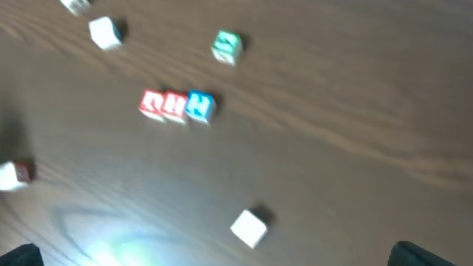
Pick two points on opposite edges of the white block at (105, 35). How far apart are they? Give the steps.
Real span ≈ 4.6 cm
Edges: (97, 18), (112, 48)
Apparent span = √((112 − 97)² + (48 − 18)²) = 34 px
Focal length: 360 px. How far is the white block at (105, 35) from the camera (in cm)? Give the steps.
Depth = focal length × real span / apparent span = 360 × 4.6 / 34 = 48.7 cm
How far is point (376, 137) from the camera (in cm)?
44.0
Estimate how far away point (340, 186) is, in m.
0.43
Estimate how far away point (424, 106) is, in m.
0.44
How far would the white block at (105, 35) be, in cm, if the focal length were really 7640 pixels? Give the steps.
Depth = focal length × real span / apparent span = 7640 × 4.6 / 34 = 1033.6 cm
